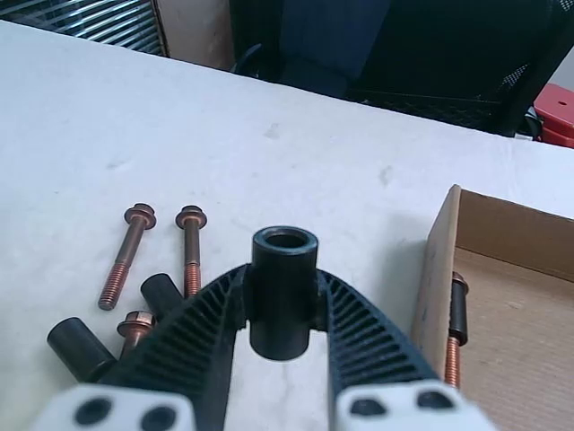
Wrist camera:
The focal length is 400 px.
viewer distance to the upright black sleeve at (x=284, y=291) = 118 millimetres.
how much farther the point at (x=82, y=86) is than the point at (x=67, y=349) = 204 millimetres.
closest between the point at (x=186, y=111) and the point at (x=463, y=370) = The point at (x=463, y=370).
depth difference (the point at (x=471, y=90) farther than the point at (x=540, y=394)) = 418 millimetres.
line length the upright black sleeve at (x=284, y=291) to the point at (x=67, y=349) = 132 millimetres.
